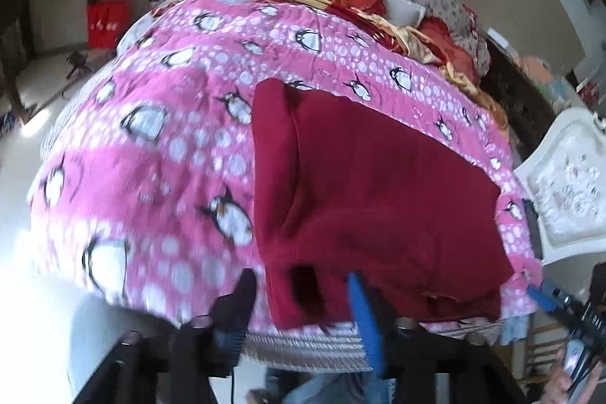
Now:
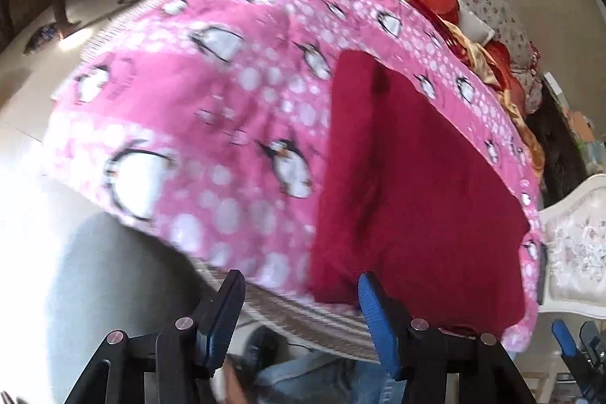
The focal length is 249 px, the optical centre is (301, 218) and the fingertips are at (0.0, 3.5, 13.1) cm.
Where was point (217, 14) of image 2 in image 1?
[140, 91]
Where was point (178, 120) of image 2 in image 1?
[124, 209]
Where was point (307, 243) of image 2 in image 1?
[259, 282]
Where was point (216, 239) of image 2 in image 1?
[178, 299]
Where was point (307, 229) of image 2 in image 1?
[257, 270]
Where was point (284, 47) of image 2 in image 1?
[205, 106]
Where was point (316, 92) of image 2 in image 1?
[242, 140]
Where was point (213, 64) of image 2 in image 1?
[143, 147]
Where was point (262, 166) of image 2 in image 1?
[204, 227]
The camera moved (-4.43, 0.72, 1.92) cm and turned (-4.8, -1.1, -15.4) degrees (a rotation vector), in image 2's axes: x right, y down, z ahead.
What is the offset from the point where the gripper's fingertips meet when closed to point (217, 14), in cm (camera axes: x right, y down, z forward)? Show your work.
In image 1: (140, 91)
Lens distortion: too large to triangulate
Depth: about 18.3 cm
Right of the camera: about -8.9 cm
Down from the camera: about -21.4 cm
Offset = (right, down, depth) - fingertips = (-8.9, -21.4, 18.3) - (0.0, 3.5, 13.1) = (-8.9, -24.9, 5.2) cm
Would the fingertips close on that exact spot? no
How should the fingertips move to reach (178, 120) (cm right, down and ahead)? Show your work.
In image 1: (124, 209)
Lens distortion: too large to triangulate
Depth: about 13.8 cm
Right of the camera: about -8.0 cm
Down from the camera: about -6.4 cm
Offset = (right, down, depth) - fingertips = (-8.0, -6.4, 13.8) - (0.0, 3.5, 13.1) = (-8.0, -9.9, 0.7) cm
Would the fingertips close on that exact spot? no
